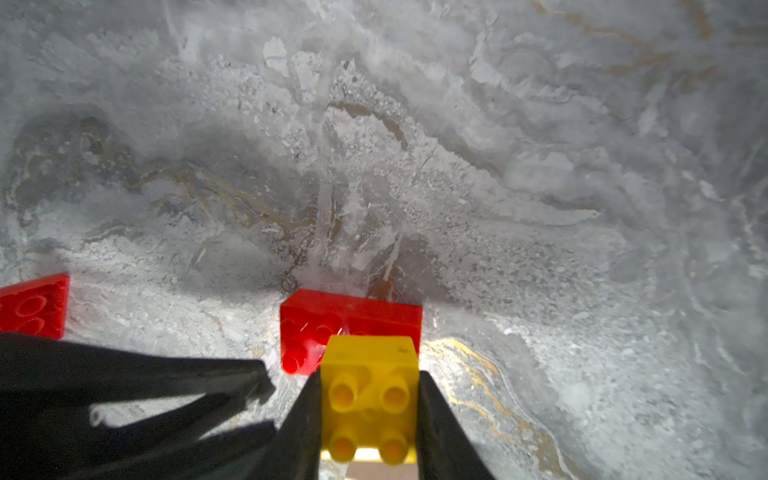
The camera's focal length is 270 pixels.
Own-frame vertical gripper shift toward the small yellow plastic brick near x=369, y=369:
up
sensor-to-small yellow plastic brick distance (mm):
84
